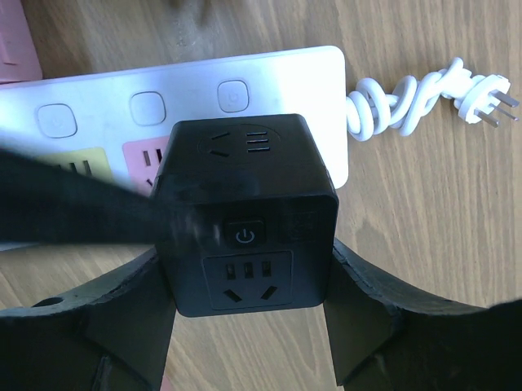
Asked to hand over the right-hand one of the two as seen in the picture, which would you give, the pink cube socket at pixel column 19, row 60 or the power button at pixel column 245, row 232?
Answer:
The power button
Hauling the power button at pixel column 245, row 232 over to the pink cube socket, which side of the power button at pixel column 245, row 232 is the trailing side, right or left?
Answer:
Right
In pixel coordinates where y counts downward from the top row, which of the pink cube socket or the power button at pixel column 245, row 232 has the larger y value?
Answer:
The power button
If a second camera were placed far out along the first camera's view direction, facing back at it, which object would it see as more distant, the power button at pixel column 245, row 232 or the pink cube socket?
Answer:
The power button
